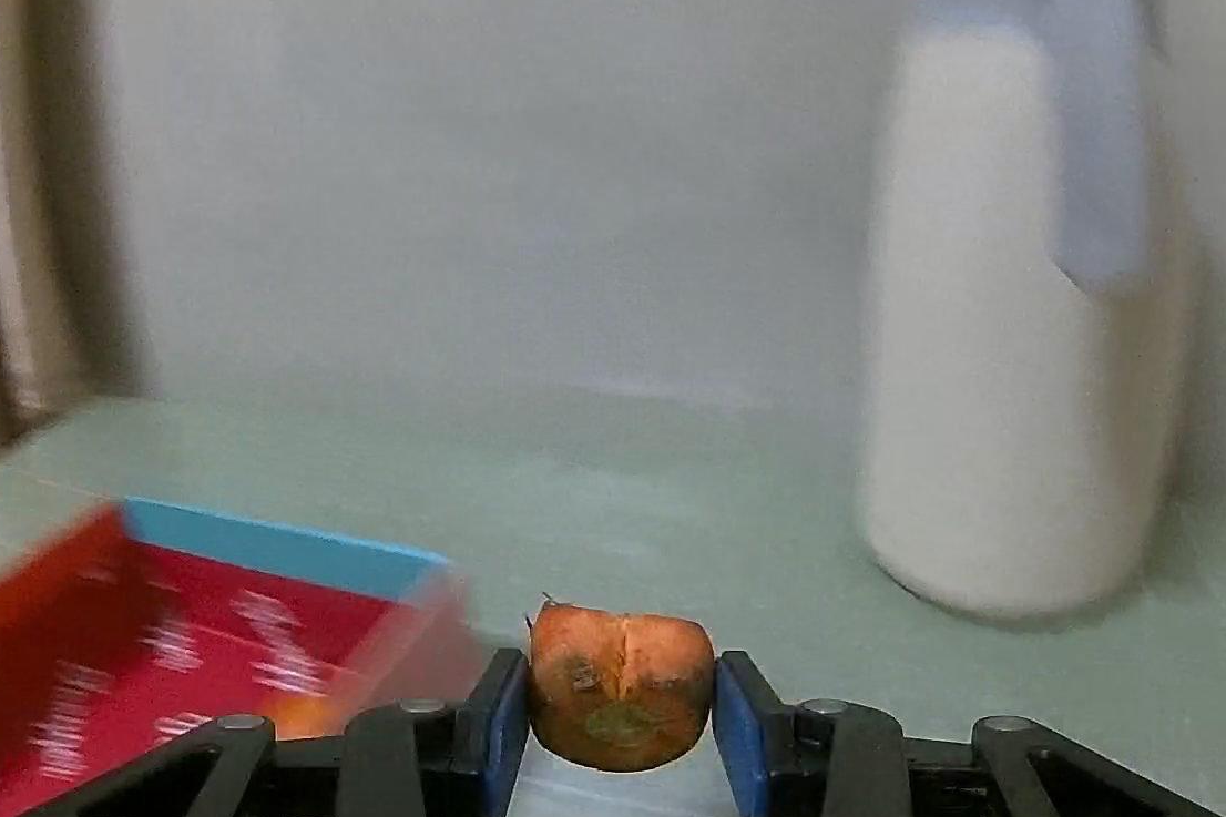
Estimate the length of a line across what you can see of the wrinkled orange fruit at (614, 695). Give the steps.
Physical size ≈ 2.5 cm
Edge pixels: (603, 772), (628, 613)
Size in the image = √((628 − 603)² + (772 − 613)²) = 161 px
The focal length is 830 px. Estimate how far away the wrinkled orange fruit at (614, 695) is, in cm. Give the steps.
Depth = focal length × physical size ÷ size in the image = 830 × 2.5 ÷ 161 = 12.9 cm
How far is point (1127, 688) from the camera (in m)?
0.247
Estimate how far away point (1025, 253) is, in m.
0.230
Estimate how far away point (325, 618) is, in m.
0.277
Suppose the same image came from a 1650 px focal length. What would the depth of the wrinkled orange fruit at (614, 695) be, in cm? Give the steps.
Depth = focal length × physical size ÷ size in the image = 1650 × 2.5 ÷ 161 = 25.6 cm
